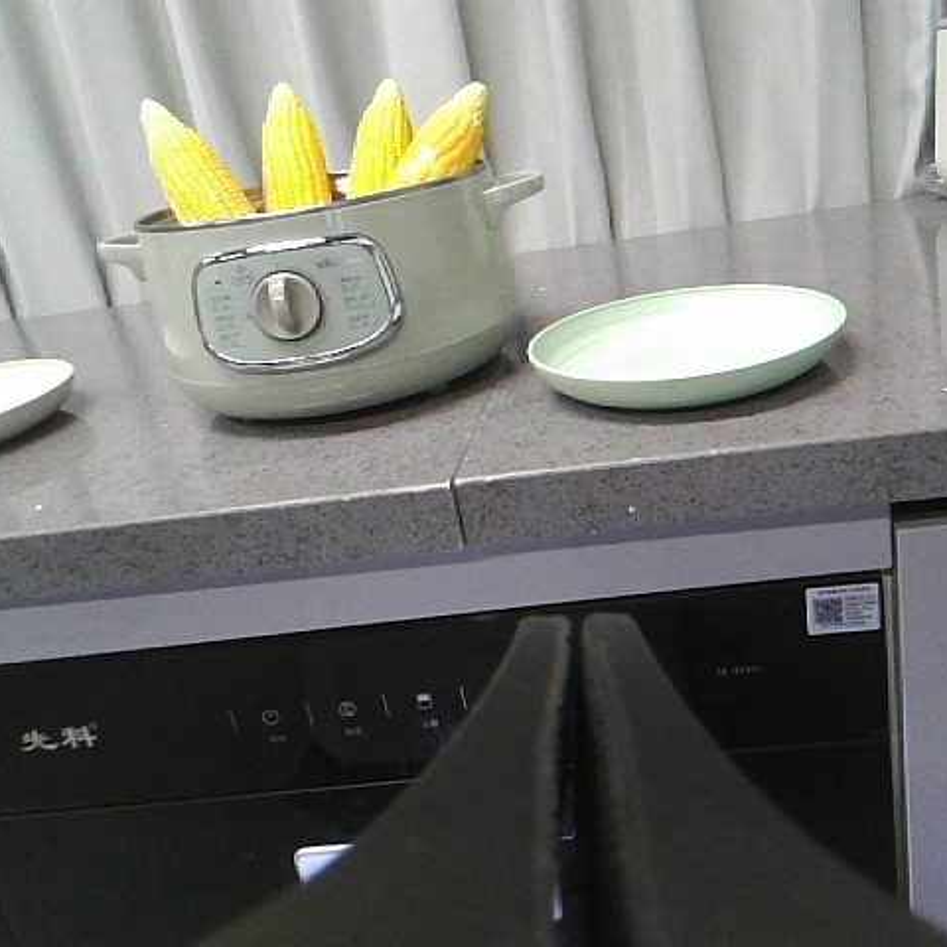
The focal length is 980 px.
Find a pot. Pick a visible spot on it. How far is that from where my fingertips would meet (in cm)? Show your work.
Where the fingertips would meet: pixel (578, 688), depth ≈ 12.0 cm
Pot: pixel (312, 294), depth ≈ 57.0 cm
Ahead = object depth - fingertip depth = 57.0 - 12.0 = 45.0 cm
Right of the fingertips ≈ -15.4 cm
Down from the fingertips ≈ -11.7 cm
Total distance = √(ahead² + right² + down²) = √(45.0² + (-15.4)² + (-11.7)²) = 49.0 cm
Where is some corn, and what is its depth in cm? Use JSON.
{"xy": [294, 162], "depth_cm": 72.9}
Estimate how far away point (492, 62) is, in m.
1.051
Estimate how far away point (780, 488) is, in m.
0.506
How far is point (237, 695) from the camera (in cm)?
59.0
